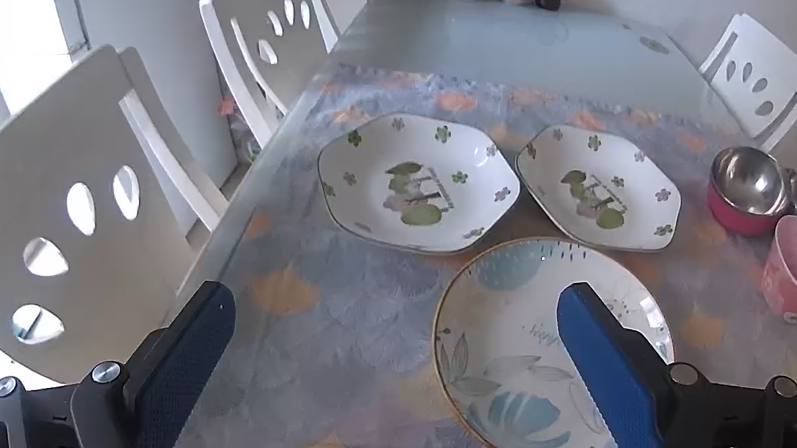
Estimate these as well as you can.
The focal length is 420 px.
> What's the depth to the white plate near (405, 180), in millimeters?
Roughly 445 mm from the viewpoint.
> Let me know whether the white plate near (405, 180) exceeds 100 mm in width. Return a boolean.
true
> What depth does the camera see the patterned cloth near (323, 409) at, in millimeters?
Looks like 261 mm.
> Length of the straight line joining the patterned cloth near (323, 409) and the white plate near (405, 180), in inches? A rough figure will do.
Around 10 in.
